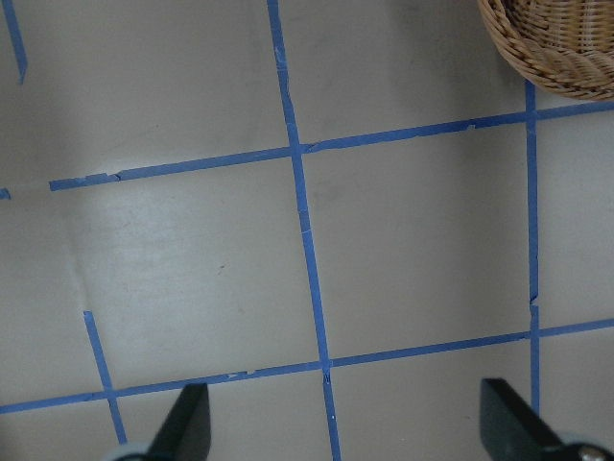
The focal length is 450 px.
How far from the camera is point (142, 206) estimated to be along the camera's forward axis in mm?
452

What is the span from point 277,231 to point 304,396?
0.195 meters

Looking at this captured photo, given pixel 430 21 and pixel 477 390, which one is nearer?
pixel 430 21

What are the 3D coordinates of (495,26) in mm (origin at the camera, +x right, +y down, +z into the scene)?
(150, -164, 358)

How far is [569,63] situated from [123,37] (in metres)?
0.407

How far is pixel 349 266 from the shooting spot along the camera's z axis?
0.473 meters

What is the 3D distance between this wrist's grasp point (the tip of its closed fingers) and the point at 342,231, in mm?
310

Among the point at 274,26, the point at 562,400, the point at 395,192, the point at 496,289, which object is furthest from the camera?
the point at 562,400

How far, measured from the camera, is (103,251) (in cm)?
46.2

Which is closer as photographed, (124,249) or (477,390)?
(124,249)

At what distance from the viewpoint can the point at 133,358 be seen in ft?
1.614

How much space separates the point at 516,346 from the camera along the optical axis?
19.76 inches

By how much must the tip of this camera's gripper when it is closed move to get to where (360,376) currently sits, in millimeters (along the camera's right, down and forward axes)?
(46, 108, 345)

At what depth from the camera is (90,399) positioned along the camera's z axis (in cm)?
50.3

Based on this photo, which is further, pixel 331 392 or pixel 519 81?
pixel 331 392

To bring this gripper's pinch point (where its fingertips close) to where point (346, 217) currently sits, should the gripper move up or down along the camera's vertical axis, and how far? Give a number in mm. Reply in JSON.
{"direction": "up", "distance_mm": 71}

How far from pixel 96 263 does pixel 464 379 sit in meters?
0.424

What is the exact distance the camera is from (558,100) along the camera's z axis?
43.9 centimetres

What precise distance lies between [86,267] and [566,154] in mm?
506

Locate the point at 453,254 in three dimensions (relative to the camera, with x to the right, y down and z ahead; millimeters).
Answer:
(153, 26, 474)

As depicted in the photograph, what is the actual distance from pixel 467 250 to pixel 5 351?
0.514 m

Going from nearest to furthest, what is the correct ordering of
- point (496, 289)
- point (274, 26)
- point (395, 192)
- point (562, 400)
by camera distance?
point (274, 26) < point (395, 192) < point (496, 289) < point (562, 400)

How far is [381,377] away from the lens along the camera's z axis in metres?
0.506

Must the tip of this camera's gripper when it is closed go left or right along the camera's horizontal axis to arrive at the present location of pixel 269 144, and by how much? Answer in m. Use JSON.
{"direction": "left", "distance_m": 0.051}

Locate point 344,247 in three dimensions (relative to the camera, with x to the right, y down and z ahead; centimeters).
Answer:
(3.8, 1.8, 46.8)

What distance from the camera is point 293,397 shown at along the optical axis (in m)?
0.509

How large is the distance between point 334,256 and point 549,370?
0.934 ft
